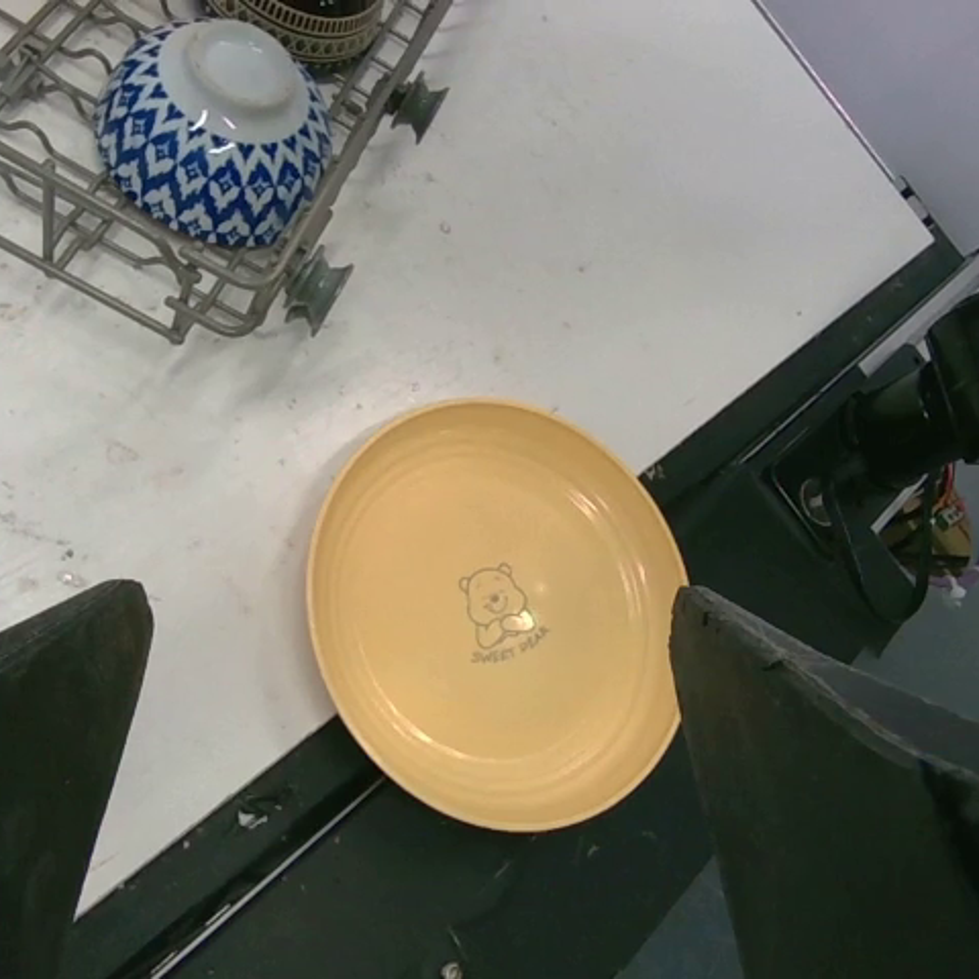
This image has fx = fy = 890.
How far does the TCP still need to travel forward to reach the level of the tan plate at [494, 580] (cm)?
About 16.1 cm along the axis.
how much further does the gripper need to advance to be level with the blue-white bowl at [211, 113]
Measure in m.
About 0.295 m.
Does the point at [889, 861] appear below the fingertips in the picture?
Yes.
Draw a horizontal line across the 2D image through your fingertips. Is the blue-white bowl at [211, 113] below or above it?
The blue-white bowl at [211, 113] appears above the fingertips in the 2D image.
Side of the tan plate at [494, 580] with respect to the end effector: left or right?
Looks like right.
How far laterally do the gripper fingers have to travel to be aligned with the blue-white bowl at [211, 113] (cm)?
9.8 cm left or so.
